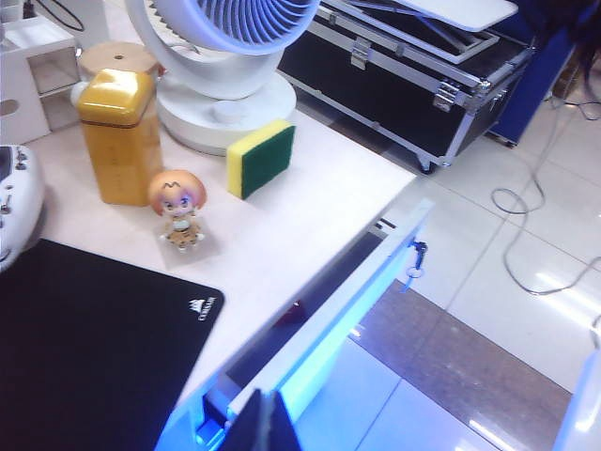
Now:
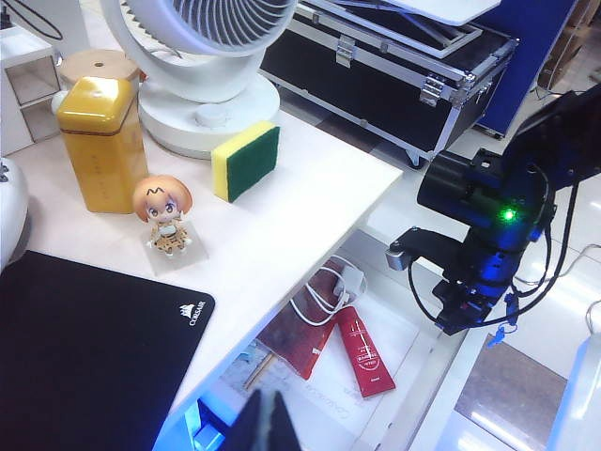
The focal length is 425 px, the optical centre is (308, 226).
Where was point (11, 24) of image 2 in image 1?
[34, 14]
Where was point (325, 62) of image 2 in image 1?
[340, 63]
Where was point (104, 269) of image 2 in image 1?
[117, 260]
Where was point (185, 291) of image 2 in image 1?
[195, 286]
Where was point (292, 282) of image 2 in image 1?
[301, 282]
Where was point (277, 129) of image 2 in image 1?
[292, 128]
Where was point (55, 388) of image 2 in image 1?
[65, 376]
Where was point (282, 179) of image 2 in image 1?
[295, 179]
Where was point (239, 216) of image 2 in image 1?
[252, 214]
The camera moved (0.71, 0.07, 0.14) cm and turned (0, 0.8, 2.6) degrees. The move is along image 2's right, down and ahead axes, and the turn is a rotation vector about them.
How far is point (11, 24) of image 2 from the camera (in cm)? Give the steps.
In image 1: (34, 14)
Lens distortion: small
With the camera's turn undone = (34, 14) rotated by (0, -0.8, -2.6) degrees = (16, 25)
Disparity in x = 16 - 11 = 5 px, too small to triangulate
Depth ≈ 55.8 cm
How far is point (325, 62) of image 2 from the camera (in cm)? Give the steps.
In image 1: (340, 63)
Lens distortion: small
With the camera's turn undone = (340, 63) rotated by (0, -0.8, -2.6) degrees = (327, 62)
Disparity in x = 327 - 325 = 2 px, too small to triangulate
Depth ≈ 182.8 cm
